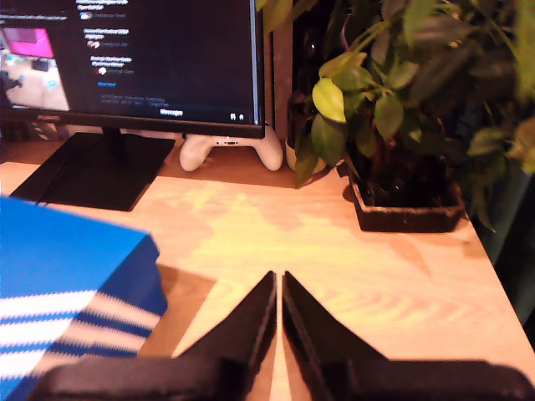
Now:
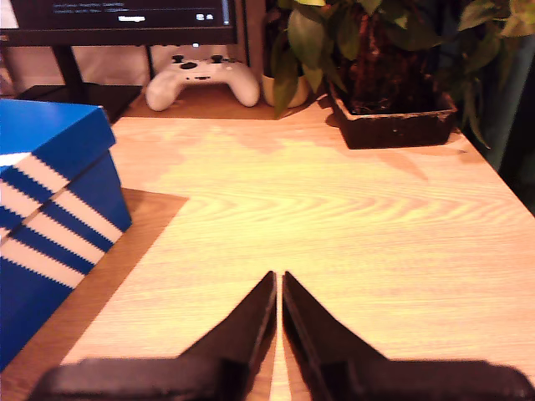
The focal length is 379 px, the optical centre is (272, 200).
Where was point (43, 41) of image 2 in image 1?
[94, 123]
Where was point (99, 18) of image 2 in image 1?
[142, 110]
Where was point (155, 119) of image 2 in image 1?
[188, 181]
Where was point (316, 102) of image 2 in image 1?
[335, 168]
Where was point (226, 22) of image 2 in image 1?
[256, 122]
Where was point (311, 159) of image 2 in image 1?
[326, 241]
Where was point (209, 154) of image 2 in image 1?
[235, 229]
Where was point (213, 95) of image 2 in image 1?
[240, 154]
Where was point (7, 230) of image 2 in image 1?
[77, 356]
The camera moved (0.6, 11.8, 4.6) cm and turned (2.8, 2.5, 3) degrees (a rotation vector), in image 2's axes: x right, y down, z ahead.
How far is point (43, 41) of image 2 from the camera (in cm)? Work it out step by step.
Match in image 1: (94, 123)
Lens distortion: small
Corrected for the turn = (94, 123) rotated by (-2.8, -2.5, -3) degrees = (72, 151)
Parallax in y = 151 - 41 = 110 px
Pixels from centre = 151 - 200 = -49 px
Depth = (focal length × move down - pixels from centre × move ahead) / parallax = (379 × 11.8 - (-49) × 4.6) / 110 = (4472.2 - (-225.4)) / 110 = 4697.6 / 110 = 42.7 cm
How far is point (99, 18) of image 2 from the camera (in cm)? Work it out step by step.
Match in image 1: (142, 110)
Lens distortion: small
Corrected for the turn = (142, 110) rotated by (-2.8, -2.5, -3) degrees = (121, 135)
Parallax in y = 135 - 18 = 117 px
Pixels from centre = 135 - 200 = -65 px
Depth = (focal length × move down - pixels from centre × move ahead) / parallax = (379 × 11.8 - (-65) × 4.6) / 117 = (4472.2 - (-299)) / 117 = 4771.2 / 117 = 40.8 cm
